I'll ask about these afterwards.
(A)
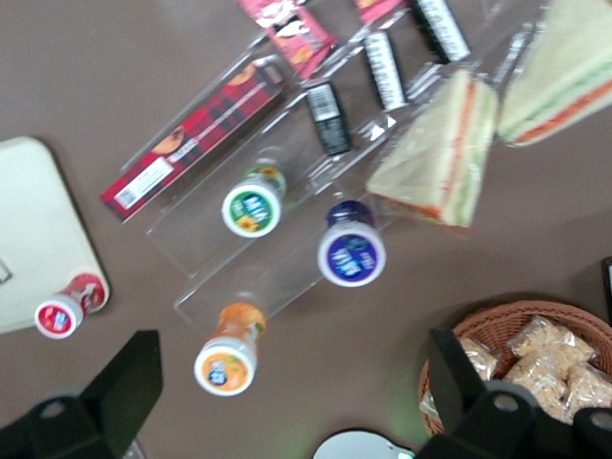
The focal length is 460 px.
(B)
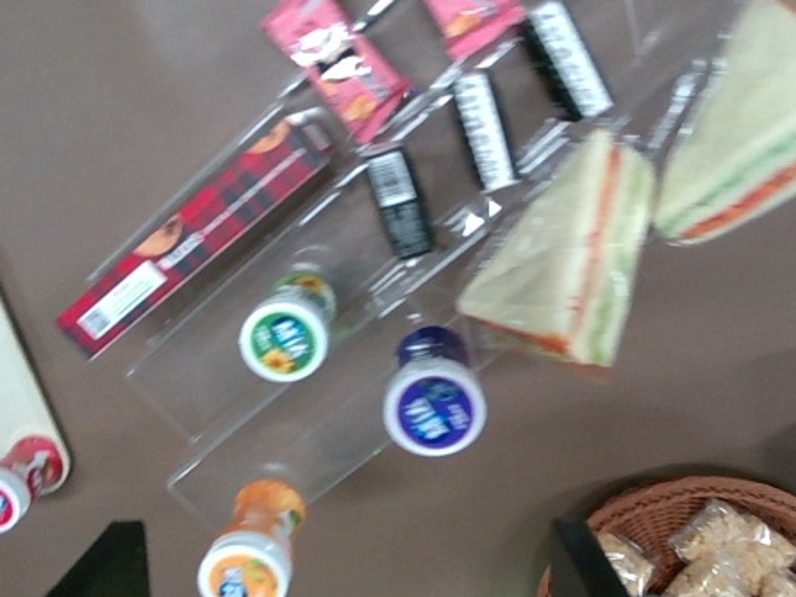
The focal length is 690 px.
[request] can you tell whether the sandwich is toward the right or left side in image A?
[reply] right
